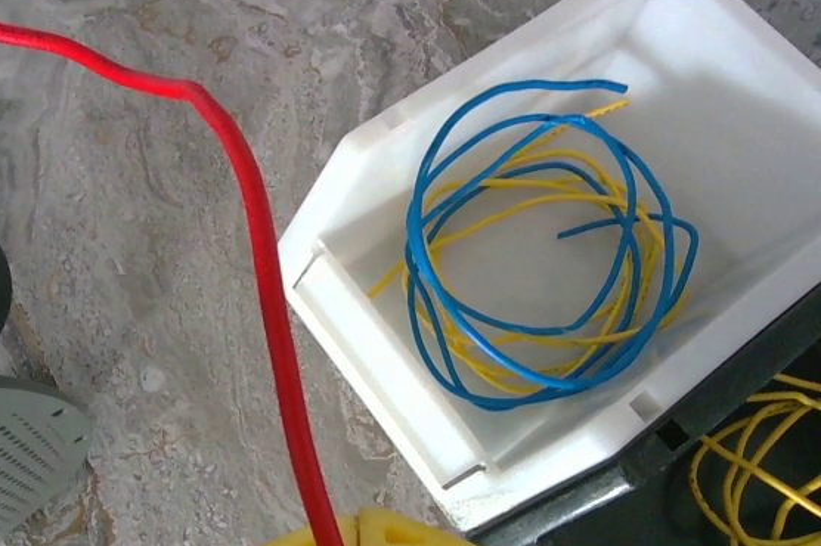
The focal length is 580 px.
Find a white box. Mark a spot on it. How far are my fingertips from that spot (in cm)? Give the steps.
Where the fingertips would meet: at (357, 540), depth: about 9.3 cm
White box: at (721, 118), depth: about 21.3 cm
Ahead = object depth - fingertip depth = 21.3 - 9.3 = 12.0 cm
Right of the fingertips: about 13.7 cm
Down from the fingertips: about -11.1 cm
Straight-line distance = sqrt(ahead^2 + right^2 + down^2) = sqrt(12.0^2 + 13.7^2 + (-11.1)^2) = 21.3 cm
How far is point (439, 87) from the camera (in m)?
0.19
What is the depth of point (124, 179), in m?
0.27
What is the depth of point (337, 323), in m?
0.21
